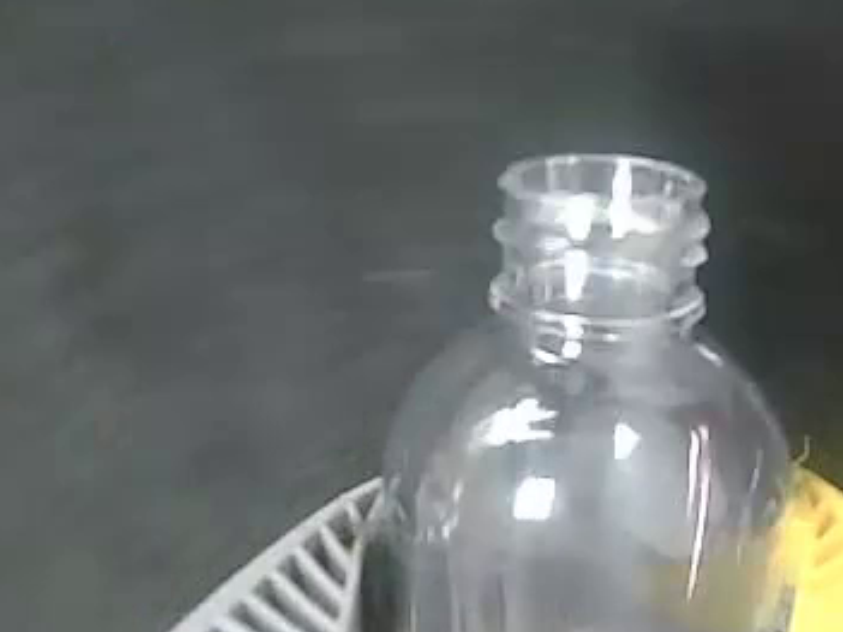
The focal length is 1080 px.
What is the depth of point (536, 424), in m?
0.107
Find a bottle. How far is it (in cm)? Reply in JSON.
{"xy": [589, 467], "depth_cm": 10.4}
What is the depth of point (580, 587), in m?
0.104
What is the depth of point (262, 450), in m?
0.150
